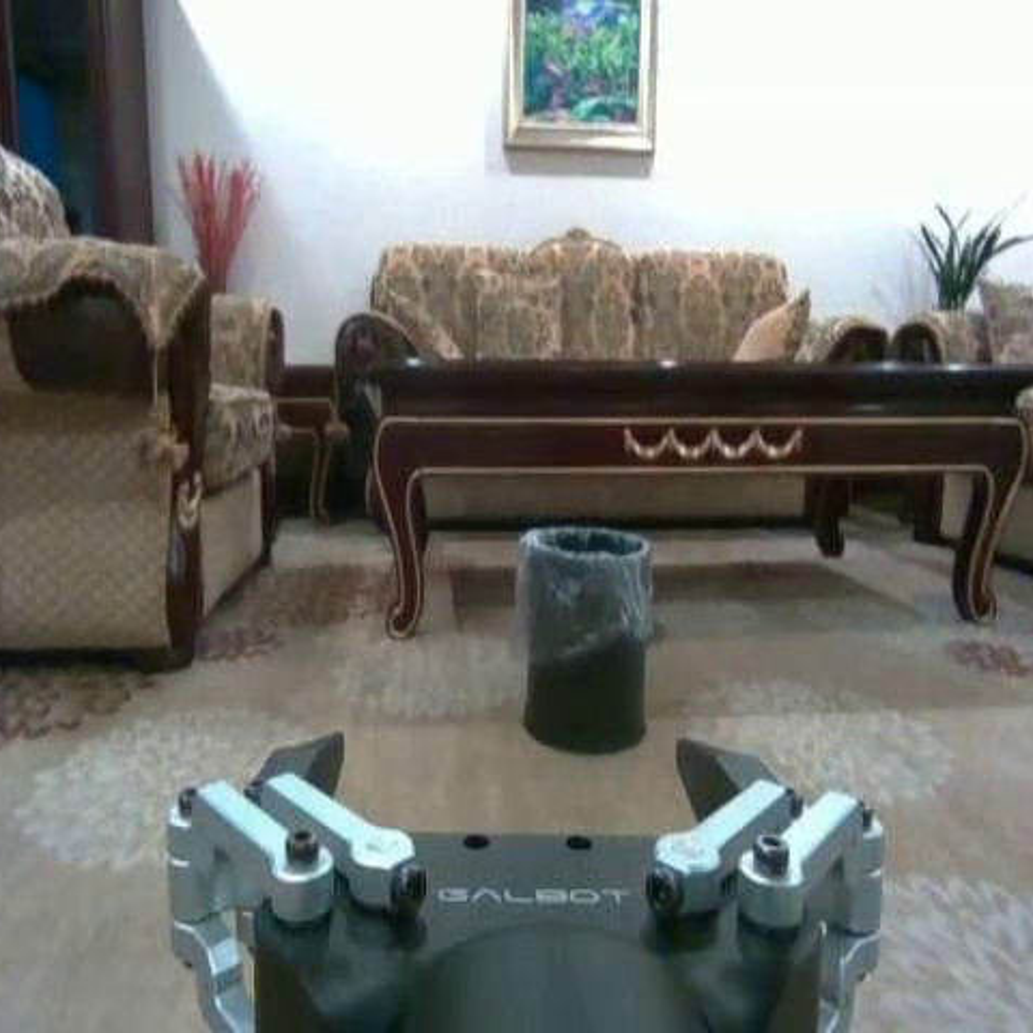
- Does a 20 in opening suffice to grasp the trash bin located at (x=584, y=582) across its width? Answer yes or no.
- Yes.
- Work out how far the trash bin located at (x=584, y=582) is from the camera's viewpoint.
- Looks like 1154 mm.
